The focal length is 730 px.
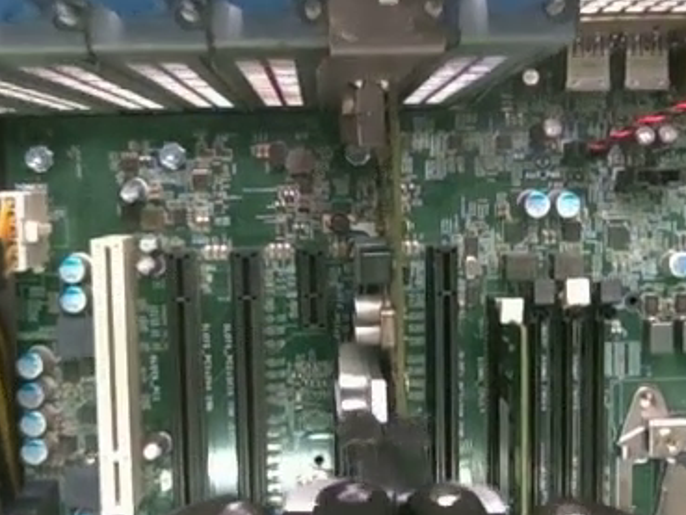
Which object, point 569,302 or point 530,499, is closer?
point 569,302

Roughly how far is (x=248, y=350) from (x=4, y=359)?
0.073m

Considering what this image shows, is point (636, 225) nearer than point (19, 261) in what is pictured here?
No

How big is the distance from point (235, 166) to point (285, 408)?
0.078 metres

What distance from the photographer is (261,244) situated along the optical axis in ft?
0.756

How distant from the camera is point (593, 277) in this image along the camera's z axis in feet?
0.770

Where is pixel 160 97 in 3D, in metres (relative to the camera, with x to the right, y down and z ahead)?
(-0.047, -0.042, 0.188)

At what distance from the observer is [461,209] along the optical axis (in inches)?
9.12

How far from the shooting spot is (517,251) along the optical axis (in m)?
0.233

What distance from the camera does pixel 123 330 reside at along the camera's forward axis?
0.221 metres

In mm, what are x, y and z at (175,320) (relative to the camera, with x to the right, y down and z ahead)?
(-52, 19, 229)

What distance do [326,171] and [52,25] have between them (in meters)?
0.120

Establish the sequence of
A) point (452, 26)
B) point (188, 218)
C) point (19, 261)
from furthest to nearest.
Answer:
point (188, 218)
point (19, 261)
point (452, 26)

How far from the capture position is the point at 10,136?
0.732 feet

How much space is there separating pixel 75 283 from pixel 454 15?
0.498ft

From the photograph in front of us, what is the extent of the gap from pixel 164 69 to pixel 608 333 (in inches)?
6.51

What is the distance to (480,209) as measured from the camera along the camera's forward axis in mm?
232

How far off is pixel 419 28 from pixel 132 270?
135 mm

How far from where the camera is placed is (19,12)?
0.112 m

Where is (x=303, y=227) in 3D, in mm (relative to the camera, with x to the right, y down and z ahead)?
(-12, -10, 231)

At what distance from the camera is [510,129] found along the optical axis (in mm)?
229

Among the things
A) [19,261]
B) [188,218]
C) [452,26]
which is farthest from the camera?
[188,218]

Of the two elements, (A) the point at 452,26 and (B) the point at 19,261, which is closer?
(A) the point at 452,26
